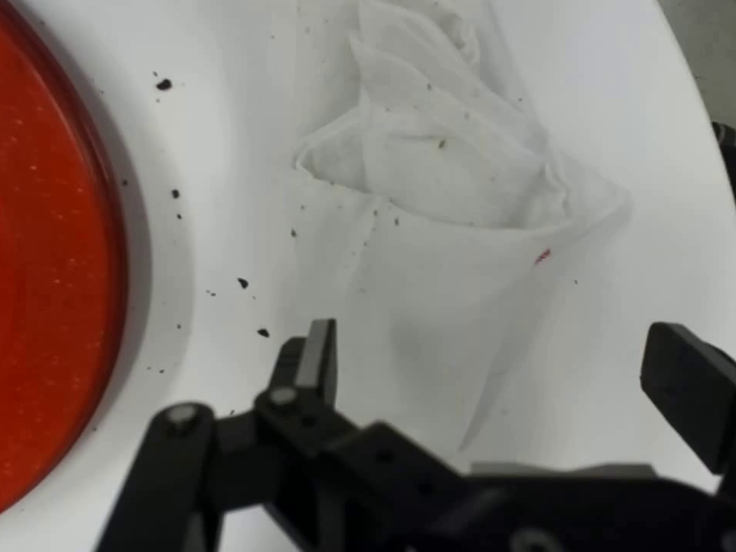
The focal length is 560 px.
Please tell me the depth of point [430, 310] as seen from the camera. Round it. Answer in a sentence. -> Point [430, 310] lies at roughly 10 inches from the camera.
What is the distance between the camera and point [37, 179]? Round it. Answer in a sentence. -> Point [37, 179] is at a depth of 8 inches.
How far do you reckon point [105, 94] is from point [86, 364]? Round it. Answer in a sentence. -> The Euclidean distance from point [105, 94] to point [86, 364] measures 4 inches.
